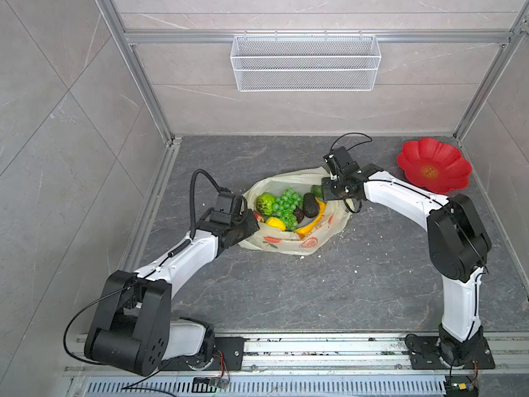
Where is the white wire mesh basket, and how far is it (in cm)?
(254, 68), 95.5 cm
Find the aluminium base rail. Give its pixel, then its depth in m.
(233, 365), 0.729 m
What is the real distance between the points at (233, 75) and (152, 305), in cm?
66.6
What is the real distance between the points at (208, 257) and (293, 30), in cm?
68.6
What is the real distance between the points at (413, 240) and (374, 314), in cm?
26.5
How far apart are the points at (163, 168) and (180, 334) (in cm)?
75.0
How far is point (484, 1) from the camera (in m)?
0.881
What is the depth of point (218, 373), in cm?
72.2
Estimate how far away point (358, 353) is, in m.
0.763
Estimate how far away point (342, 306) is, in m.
0.825
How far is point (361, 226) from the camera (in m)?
0.976
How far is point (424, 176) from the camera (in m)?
1.108
